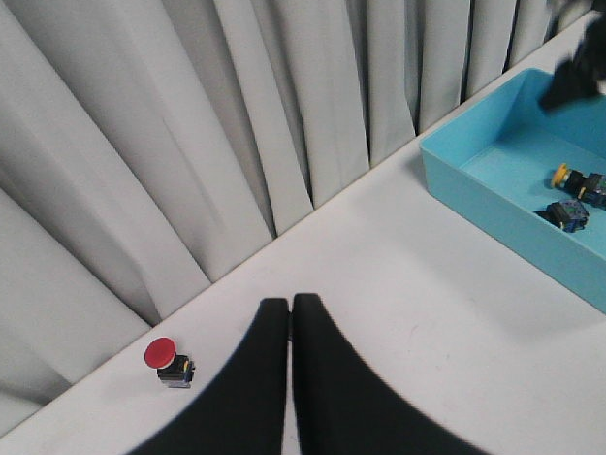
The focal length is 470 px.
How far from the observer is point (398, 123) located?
2.542 feet

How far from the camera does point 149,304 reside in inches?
26.78

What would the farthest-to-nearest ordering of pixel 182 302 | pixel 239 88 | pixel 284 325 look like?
pixel 182 302 → pixel 239 88 → pixel 284 325

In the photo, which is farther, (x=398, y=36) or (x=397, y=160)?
(x=397, y=160)

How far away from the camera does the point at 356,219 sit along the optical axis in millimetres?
745

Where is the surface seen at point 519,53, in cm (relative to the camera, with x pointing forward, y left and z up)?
(88.5, -40.6, 32.6)

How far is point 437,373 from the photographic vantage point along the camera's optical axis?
22.44 inches

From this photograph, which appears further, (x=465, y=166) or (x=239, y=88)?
(x=465, y=166)

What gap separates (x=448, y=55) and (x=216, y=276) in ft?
1.640

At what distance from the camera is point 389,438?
6.4cm

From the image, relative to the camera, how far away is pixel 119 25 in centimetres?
41.0

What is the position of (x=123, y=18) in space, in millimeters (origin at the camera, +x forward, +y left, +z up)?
(408, 156, 181)

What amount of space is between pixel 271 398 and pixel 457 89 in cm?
85.2

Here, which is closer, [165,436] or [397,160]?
[165,436]

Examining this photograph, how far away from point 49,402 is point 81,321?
0.509ft

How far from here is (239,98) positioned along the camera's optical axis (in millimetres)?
548

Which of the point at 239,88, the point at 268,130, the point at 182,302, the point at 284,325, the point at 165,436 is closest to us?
the point at 165,436

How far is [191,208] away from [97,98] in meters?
0.189

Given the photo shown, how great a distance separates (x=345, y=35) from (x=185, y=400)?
50.1 centimetres

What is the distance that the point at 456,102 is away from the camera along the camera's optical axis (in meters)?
0.860

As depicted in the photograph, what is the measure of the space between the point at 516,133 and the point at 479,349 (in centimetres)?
38.5

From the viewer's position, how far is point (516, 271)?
627 millimetres

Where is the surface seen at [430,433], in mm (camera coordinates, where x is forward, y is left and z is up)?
(65, -17, -27)
